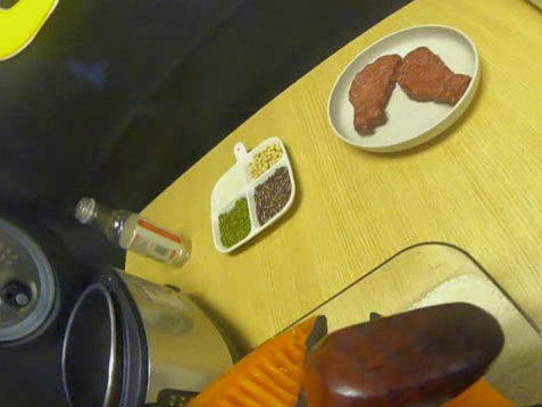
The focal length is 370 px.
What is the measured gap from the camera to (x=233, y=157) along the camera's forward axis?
61.8 centimetres

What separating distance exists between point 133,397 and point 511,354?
295 millimetres

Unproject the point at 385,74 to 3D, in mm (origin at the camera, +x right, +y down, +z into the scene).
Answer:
(141, -186, 416)

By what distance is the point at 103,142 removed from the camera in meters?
0.668

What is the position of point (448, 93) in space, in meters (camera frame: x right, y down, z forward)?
(0.183, -0.130, 0.331)

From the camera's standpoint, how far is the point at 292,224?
0.441m

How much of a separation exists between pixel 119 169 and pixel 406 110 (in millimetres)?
587

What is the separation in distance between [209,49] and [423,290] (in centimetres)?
53.6

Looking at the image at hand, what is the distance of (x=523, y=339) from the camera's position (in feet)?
0.643

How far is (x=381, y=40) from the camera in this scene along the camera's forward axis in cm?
42.9

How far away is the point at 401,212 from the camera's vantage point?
13.24 inches

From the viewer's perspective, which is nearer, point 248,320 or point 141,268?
point 248,320

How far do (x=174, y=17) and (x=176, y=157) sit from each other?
12.37 inches

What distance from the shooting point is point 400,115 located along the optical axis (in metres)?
0.386

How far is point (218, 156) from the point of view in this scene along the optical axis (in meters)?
0.659

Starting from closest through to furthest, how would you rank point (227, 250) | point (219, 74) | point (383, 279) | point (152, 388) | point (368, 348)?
point (368, 348) < point (152, 388) < point (383, 279) < point (227, 250) < point (219, 74)

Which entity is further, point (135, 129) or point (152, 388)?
point (135, 129)

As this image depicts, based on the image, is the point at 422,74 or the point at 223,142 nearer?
the point at 422,74

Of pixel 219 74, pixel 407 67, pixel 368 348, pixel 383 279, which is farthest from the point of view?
pixel 219 74

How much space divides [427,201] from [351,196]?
0.309 feet

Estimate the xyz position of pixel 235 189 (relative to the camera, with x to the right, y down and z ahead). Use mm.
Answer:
(-53, -23, 539)

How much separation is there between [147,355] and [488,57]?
19.30 inches

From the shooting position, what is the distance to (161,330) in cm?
30.3
